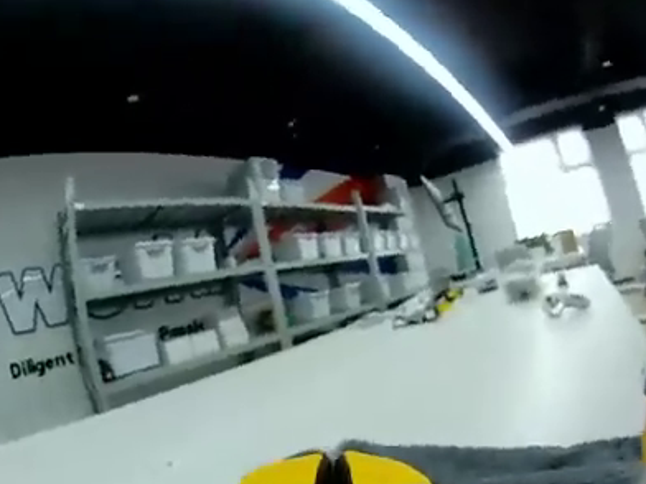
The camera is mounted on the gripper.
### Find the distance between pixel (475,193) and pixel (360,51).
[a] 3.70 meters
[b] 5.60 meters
a

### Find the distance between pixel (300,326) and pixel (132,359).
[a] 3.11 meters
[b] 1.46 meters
b

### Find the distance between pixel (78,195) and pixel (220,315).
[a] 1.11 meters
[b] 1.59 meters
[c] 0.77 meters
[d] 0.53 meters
b

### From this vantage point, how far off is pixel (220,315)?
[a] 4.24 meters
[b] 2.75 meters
b

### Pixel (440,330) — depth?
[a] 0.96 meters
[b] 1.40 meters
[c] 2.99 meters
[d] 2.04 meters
a

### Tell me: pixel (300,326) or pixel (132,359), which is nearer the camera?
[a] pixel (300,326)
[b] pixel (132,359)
b

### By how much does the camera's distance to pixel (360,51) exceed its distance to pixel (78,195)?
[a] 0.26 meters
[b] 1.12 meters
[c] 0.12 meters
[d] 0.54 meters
d

